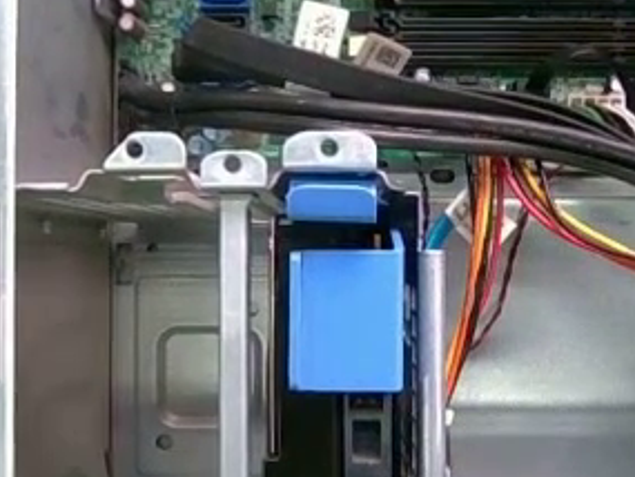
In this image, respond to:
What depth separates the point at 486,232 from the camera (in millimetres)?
249

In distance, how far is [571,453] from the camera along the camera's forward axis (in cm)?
31.7

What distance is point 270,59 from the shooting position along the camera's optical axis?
0.787ft

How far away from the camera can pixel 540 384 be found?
0.318 m

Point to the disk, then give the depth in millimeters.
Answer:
(346, 446), 167 millimeters

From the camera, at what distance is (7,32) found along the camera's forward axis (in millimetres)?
157

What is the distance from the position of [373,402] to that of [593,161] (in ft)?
0.375

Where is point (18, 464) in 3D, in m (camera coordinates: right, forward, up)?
(-0.074, 0.218, -0.056)

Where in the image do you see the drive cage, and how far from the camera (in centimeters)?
(152,371), 32.0 centimeters

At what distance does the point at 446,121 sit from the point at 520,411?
131 mm

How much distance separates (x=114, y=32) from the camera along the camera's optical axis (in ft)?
1.020

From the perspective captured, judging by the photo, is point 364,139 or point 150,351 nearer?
point 364,139

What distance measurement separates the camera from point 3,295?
0.156 m

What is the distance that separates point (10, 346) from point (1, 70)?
1.93 inches

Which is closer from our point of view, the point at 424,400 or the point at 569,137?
the point at 424,400

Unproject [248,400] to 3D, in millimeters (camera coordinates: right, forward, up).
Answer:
(-13, 167, -31)

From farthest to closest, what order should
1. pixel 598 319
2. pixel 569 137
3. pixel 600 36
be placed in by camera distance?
pixel 598 319 > pixel 600 36 > pixel 569 137

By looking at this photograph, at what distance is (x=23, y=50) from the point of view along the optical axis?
0.236 meters

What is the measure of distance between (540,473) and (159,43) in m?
0.205
